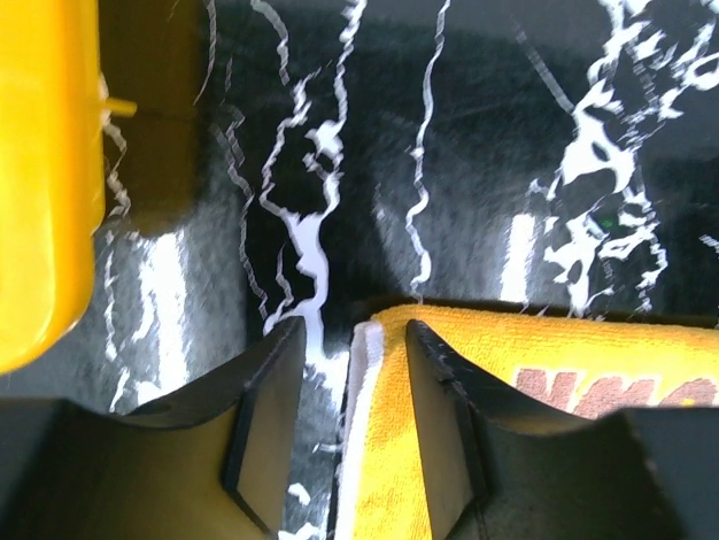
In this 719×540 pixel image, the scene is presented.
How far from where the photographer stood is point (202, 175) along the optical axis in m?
0.134

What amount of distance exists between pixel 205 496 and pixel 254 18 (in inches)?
4.72

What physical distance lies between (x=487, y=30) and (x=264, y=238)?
3.68 inches

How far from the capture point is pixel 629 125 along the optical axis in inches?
5.98

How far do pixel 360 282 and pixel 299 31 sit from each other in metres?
0.078

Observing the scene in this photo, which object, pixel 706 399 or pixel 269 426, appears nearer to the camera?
pixel 269 426

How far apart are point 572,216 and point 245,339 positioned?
12.2cm

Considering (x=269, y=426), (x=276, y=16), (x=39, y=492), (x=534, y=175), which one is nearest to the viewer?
(x=39, y=492)

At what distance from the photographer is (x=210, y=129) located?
0.131 meters

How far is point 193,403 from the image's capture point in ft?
0.249

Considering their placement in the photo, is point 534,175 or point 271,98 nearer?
point 271,98

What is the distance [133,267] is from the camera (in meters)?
0.138

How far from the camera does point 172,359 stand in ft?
0.486

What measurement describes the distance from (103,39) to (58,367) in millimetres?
100

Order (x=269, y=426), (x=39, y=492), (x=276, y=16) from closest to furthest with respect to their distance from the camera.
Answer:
(x=39, y=492) < (x=269, y=426) < (x=276, y=16)

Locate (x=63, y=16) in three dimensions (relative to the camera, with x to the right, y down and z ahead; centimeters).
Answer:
(-4.6, -4.0, 7.0)

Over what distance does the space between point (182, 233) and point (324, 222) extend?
0.044 metres

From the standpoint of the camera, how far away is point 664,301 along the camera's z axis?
0.574 feet

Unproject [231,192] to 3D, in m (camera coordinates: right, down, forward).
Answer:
(-0.039, -0.024, 0.137)

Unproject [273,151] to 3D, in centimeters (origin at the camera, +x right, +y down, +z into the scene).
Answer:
(-2.6, -3.6, 13.5)

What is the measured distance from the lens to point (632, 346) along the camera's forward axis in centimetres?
15.9

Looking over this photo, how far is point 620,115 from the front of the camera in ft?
0.493

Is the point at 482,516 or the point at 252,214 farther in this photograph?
the point at 252,214
